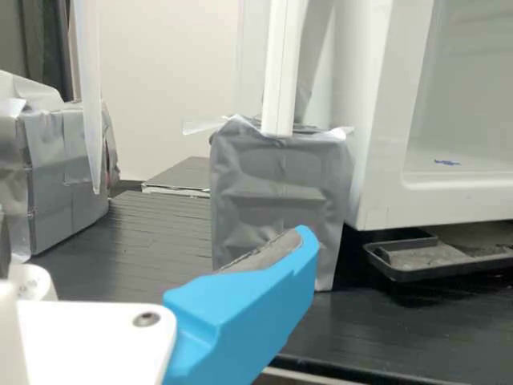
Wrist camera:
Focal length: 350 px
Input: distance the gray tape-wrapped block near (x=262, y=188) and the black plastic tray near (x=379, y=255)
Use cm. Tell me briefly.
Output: Best guess: 10.0cm.
